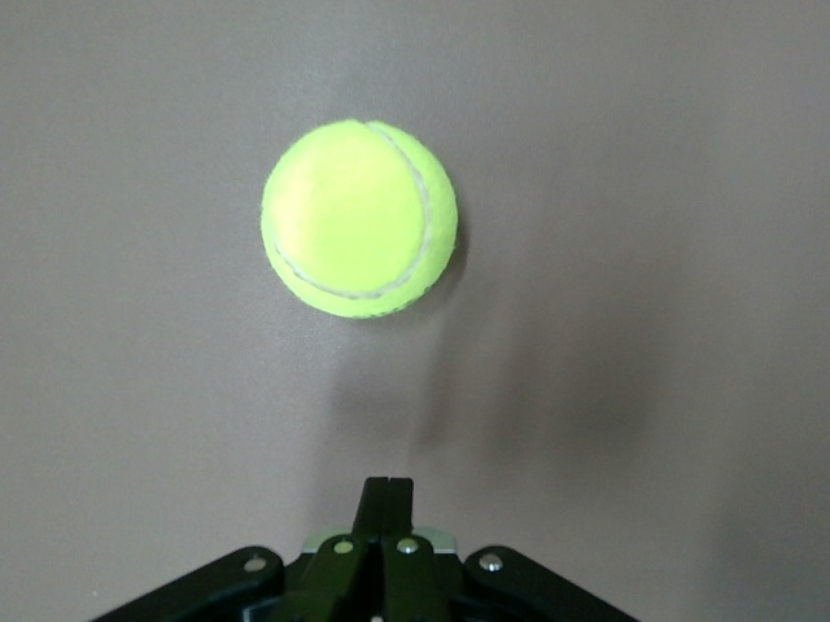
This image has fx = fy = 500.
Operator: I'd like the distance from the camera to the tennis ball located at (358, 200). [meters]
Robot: approx. 0.150 m
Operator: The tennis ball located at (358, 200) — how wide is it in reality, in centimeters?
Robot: approx. 6.2 cm
